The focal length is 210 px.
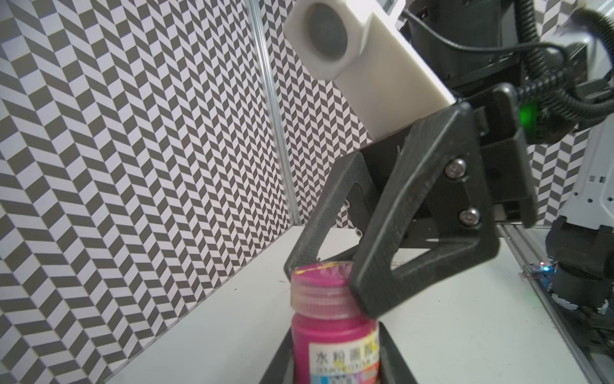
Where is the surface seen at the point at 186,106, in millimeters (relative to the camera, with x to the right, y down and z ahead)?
(-324, -217, 498)

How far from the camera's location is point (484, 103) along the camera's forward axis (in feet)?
0.32

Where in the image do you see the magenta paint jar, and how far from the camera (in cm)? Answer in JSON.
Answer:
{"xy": [332, 339], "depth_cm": 6.9}

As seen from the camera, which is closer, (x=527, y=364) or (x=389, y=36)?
(x=389, y=36)

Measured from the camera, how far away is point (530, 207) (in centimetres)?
9.8

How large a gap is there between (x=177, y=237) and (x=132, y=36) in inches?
14.94

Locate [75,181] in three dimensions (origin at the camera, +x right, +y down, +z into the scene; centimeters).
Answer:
(-40.5, -3.7, 34.7)

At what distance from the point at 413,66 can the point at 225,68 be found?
65.3 cm

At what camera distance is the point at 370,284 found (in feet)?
0.23

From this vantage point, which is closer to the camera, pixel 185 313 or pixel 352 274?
pixel 352 274

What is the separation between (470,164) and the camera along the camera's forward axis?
3.55 inches

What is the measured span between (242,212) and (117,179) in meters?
0.30

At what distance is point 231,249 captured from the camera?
62.0 centimetres

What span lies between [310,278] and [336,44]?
0.10m

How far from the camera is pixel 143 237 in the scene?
428 millimetres

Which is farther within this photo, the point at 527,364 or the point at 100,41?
the point at 100,41

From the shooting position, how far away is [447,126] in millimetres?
86

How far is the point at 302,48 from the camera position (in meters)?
0.11
